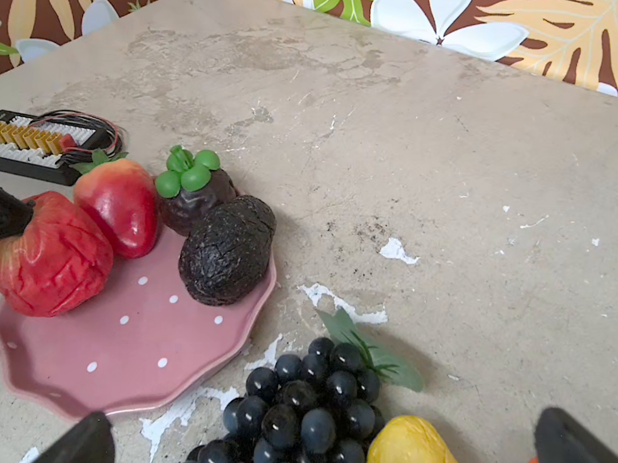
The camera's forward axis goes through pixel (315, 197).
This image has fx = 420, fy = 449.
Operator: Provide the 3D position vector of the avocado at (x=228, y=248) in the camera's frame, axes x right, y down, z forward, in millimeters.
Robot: (-58, 31, 271)
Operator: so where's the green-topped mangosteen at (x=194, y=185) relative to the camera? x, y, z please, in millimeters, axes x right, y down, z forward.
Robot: (-90, -7, 306)
